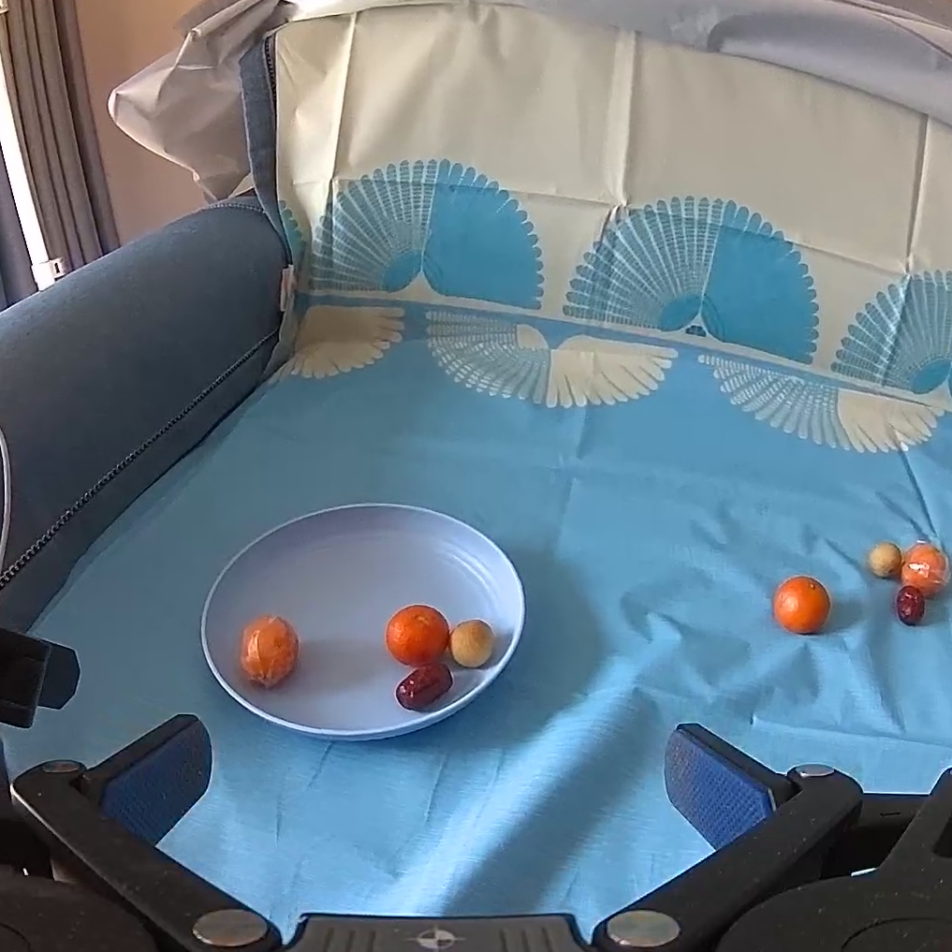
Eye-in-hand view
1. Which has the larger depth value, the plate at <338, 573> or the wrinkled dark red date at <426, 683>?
plate
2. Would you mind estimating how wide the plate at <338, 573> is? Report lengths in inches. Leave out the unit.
7.7
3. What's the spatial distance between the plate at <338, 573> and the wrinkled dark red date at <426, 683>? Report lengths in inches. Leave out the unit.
4.7
